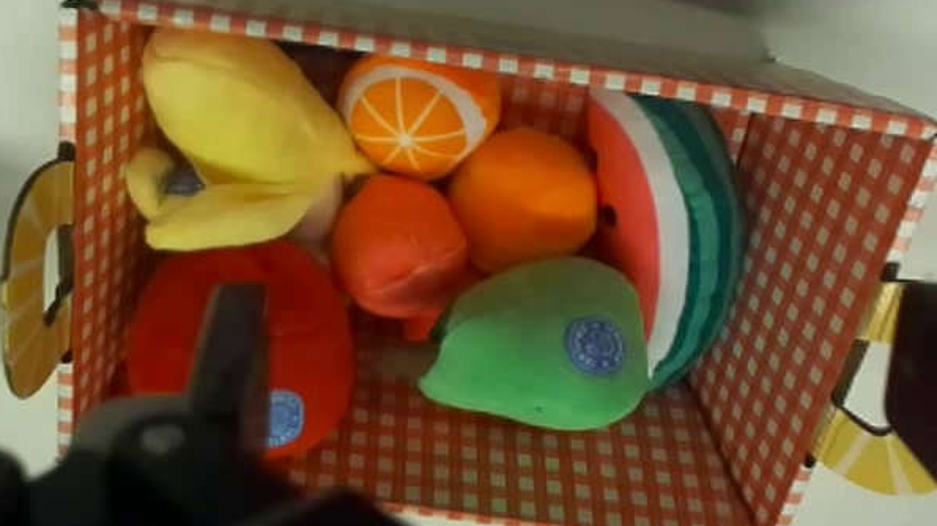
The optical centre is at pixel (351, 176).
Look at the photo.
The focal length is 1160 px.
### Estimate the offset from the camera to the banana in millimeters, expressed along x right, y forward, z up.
(-37, 379, 14)

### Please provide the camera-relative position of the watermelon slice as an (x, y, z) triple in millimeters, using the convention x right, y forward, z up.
(114, 401, -19)

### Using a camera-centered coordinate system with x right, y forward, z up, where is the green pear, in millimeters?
(65, 380, -56)

